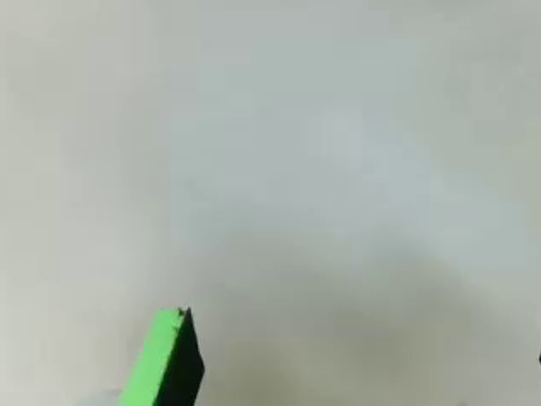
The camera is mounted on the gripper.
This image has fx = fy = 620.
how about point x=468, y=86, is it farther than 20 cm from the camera yes
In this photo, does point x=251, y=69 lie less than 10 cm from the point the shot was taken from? no
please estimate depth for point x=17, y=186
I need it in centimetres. About 24.6 cm.
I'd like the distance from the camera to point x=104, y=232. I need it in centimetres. I'd say 24.6 cm.
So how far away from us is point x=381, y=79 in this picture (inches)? I'd estimate 9.8 in.
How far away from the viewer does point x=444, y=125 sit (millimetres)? Maybe 249 mm.
